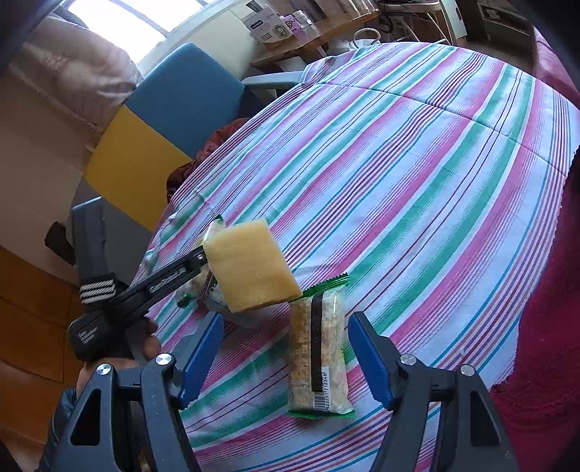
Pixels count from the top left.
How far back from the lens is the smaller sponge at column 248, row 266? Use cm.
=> That's 16.8 cm.
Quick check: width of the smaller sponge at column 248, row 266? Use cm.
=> Around 5.4 cm across.
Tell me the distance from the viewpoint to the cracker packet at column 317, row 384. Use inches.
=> 5.3 in.
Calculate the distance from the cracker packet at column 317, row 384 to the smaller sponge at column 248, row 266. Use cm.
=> 10.1 cm or so.
